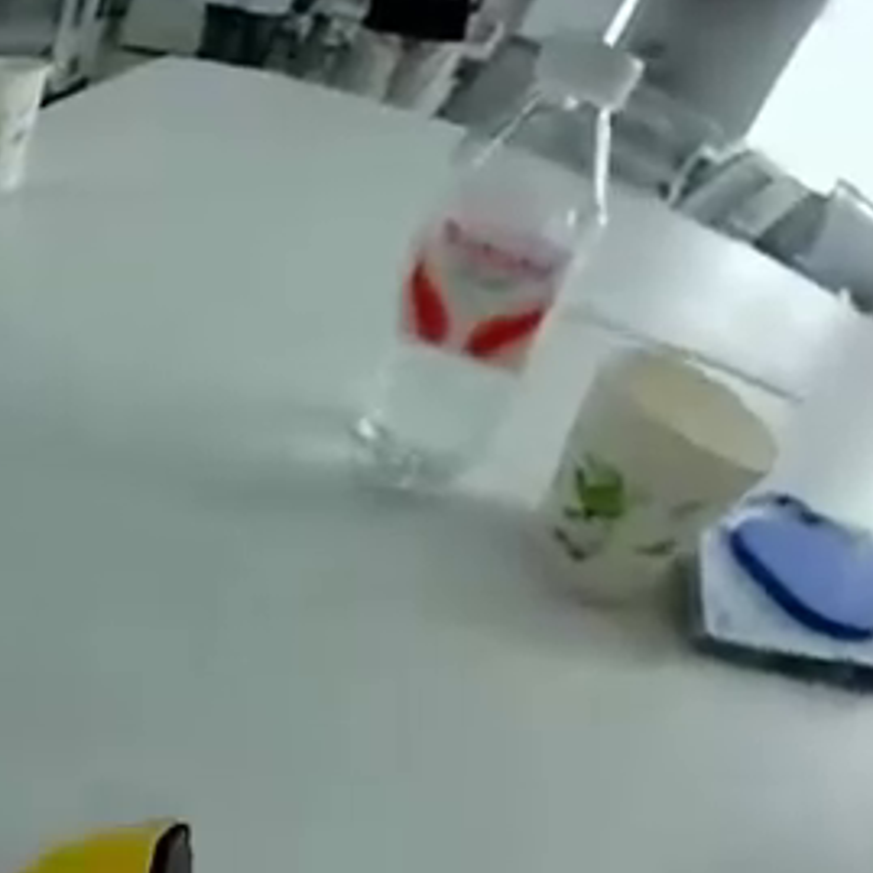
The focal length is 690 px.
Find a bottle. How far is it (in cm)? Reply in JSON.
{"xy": [494, 254], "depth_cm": 19.9}
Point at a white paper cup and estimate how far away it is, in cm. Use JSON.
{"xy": [666, 449], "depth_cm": 21.4}
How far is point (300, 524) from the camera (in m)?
0.23
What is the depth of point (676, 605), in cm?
28.2
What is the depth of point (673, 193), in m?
2.97
